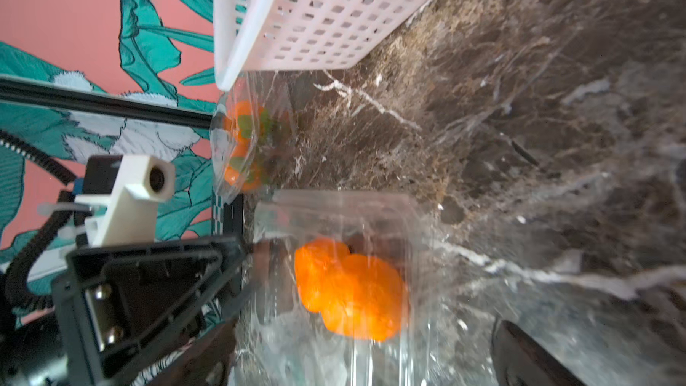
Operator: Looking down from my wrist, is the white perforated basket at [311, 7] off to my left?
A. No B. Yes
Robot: B
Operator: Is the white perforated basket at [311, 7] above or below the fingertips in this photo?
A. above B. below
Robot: A
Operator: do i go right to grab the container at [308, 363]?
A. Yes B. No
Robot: B
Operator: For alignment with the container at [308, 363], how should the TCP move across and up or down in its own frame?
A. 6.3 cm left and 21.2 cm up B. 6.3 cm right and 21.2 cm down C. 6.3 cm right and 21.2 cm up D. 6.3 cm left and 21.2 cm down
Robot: D
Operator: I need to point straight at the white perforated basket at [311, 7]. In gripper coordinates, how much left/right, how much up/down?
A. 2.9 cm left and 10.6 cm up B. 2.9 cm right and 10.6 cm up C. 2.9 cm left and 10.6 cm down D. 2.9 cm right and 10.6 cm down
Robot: A
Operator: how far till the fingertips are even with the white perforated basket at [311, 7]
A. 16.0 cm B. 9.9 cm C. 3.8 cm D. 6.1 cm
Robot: B
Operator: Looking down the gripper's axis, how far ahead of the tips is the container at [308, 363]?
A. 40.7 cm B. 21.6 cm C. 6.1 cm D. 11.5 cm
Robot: D
